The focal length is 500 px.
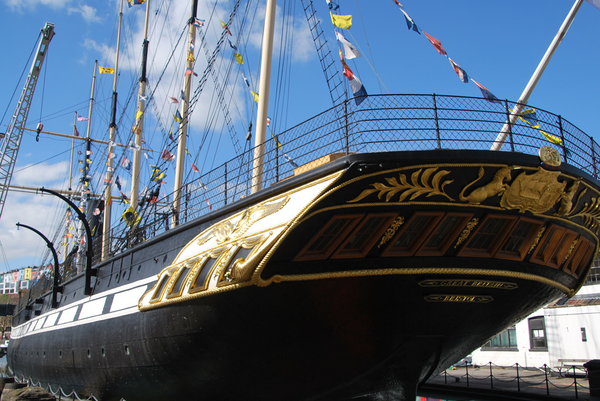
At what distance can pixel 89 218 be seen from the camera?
23.8 m

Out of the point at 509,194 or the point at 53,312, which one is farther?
the point at 53,312

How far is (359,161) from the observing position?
6.22 meters

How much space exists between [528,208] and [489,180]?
0.78 meters

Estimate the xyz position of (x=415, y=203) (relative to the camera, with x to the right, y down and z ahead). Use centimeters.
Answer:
(152, 4, 661)

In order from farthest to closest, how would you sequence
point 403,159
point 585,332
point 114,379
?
point 585,332 > point 114,379 > point 403,159

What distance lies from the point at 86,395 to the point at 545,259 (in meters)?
11.5

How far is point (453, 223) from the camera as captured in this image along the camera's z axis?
694 centimetres

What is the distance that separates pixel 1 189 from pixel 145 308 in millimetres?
25687

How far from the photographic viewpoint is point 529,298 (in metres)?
8.16

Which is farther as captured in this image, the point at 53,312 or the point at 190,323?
the point at 53,312

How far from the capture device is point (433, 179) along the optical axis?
21.2ft

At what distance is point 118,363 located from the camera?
34.0ft

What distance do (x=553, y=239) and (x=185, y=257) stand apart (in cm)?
592

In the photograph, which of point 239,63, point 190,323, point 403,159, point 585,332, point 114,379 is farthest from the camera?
point 585,332

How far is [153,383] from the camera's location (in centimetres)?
951

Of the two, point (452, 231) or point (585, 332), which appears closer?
point (452, 231)

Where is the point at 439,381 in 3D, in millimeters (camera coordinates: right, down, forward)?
(4293, 5606, 15546)

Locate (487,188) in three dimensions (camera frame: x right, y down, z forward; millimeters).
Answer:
(2466, -154, 6614)

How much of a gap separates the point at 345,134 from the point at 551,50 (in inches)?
176

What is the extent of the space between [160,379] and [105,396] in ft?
11.4

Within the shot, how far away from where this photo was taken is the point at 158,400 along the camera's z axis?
383 inches

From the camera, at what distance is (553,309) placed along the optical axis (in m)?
18.5
